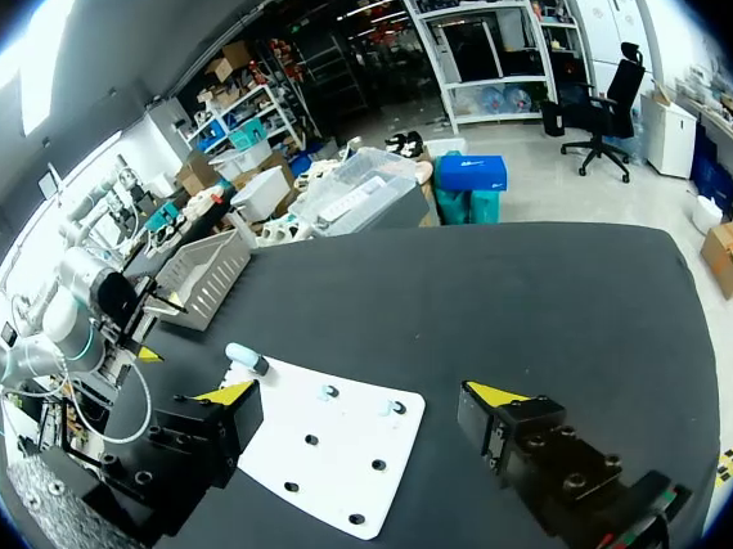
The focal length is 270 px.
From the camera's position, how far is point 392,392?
10.11 inches

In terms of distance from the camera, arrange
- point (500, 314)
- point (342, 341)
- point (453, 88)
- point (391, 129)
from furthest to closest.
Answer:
point (391, 129), point (453, 88), point (342, 341), point (500, 314)

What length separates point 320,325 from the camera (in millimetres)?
372

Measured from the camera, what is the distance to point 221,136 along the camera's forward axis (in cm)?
352.4

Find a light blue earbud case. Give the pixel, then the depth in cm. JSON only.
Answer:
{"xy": [246, 358], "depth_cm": 31.4}

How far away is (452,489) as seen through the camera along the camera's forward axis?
17.4 cm

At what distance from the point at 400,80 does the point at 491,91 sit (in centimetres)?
167.2

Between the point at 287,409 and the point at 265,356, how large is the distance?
0.10 meters

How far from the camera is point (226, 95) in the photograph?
289.8 cm

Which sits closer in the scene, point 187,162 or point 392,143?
point 392,143

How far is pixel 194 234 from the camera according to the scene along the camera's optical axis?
3.903 ft

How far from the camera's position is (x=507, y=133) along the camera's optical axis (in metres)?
2.25

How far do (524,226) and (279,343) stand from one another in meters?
0.40

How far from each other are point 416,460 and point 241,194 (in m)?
1.96

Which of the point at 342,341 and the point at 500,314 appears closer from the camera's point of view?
the point at 500,314

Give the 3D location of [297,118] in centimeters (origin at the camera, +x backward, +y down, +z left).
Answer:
(-315.7, -211.9, 91.6)

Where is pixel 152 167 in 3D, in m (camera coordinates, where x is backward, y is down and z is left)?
(-3.384, -1.932, 3.729)

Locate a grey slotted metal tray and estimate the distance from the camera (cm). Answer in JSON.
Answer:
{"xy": [208, 268], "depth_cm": 49.1}

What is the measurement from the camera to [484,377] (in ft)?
0.78
